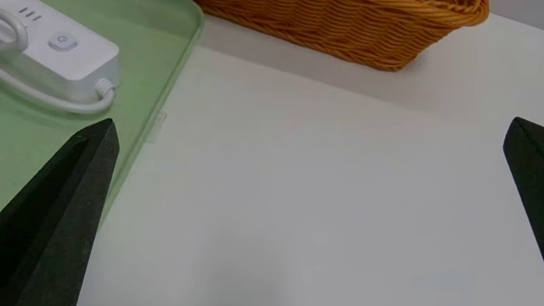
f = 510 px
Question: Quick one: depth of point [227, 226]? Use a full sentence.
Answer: Point [227, 226] lies at roughly 12.3 in from the camera.

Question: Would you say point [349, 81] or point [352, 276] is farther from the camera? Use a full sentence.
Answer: Checking point [349, 81] against point [352, 276], the farther from the camera turns out to be point [349, 81].

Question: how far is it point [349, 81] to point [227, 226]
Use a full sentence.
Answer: The vector from point [349, 81] to point [227, 226] has a length of 7.4 in.

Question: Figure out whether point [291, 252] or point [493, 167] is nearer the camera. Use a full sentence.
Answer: Of point [493, 167] and point [291, 252], the camera is closer to point [291, 252].

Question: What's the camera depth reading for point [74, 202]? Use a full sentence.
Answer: The camera is separated from point [74, 202] by 3.8 in.

